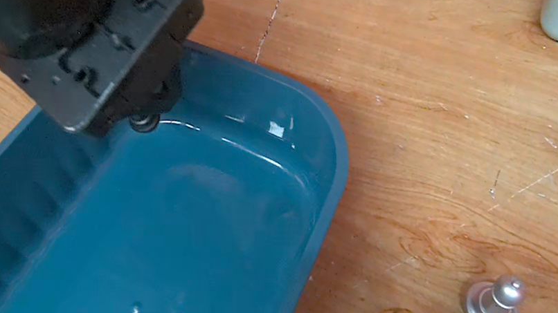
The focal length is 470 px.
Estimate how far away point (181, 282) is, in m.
0.26
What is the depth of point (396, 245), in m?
0.26
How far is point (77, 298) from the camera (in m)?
0.26
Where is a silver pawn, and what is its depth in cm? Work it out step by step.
Pixel: (491, 298)
Edges: (467, 296), (517, 309)
Size in pixels = sqrt((517 - 467)^2 + (309 - 296)^2) = 52 px
True size: about 2.6 cm
Distance = focal length * true size / size in pixels = 470 * 2.6 / 52 = 23.5 cm
